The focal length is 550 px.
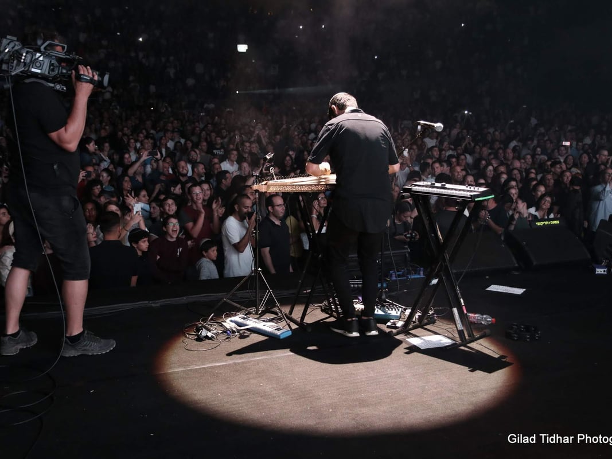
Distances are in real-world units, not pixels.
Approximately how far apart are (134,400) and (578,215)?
5.53 metres

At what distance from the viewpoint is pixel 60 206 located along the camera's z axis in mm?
2607

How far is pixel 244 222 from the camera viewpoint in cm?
455

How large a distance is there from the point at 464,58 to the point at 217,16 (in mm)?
5892

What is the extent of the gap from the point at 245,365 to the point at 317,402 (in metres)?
0.55

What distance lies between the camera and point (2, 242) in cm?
389

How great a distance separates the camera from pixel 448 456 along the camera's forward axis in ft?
6.12

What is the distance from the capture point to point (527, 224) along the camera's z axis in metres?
5.54

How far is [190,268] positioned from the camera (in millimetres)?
4421

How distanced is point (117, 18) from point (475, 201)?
11.0 m

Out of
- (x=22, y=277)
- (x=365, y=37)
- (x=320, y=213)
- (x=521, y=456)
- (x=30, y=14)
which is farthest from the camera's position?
(x=365, y=37)

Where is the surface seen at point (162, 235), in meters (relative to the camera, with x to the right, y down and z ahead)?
(-1.20, 0.05, 4.59)

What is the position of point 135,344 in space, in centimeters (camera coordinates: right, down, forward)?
(-92, 62, 297)

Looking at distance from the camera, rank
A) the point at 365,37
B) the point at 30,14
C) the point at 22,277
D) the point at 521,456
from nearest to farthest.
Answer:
the point at 521,456, the point at 22,277, the point at 30,14, the point at 365,37

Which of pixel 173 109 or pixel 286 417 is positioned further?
pixel 173 109

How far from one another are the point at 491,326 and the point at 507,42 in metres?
11.5

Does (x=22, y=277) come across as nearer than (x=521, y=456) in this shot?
No

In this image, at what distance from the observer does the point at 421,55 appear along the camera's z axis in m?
13.0

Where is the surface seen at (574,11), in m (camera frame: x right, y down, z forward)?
(6.02, -4.88, 12.14)

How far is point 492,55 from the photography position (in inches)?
512

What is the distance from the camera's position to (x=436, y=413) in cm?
217

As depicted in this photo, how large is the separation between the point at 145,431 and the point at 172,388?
37 cm

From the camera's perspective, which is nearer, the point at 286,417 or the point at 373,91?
the point at 286,417
